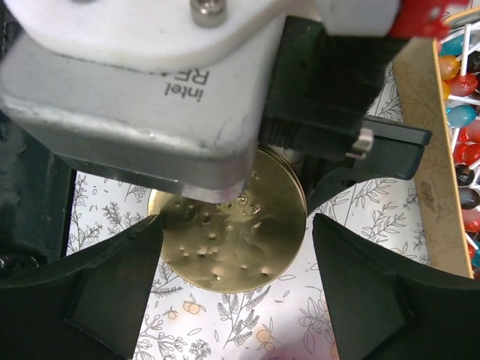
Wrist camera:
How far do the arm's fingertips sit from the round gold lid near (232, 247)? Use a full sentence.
Distance from the claw tips to the round gold lid near (232, 247) is estimated at 0.014 meters.
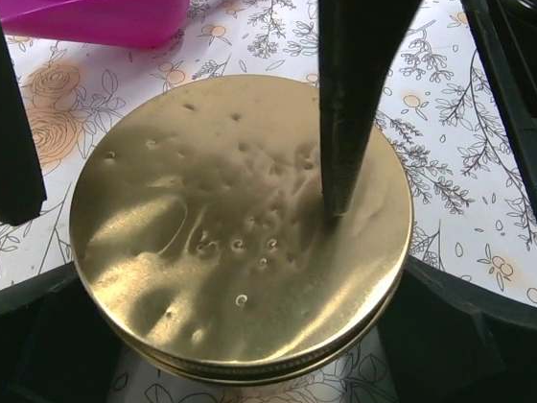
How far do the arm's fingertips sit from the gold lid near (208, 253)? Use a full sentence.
Distance from the claw tips to the gold lid near (208, 253) is estimated at 0.069 meters.
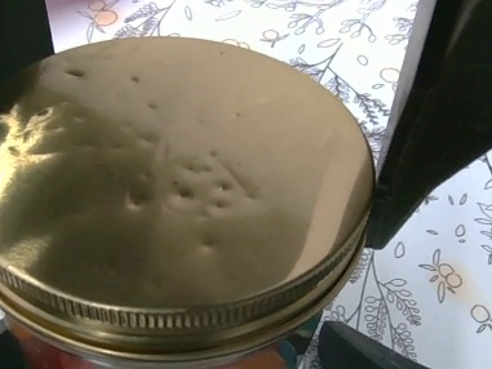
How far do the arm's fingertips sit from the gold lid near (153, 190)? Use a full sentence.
Distance from the claw tips to the gold lid near (153, 190) is estimated at 0.069 meters.
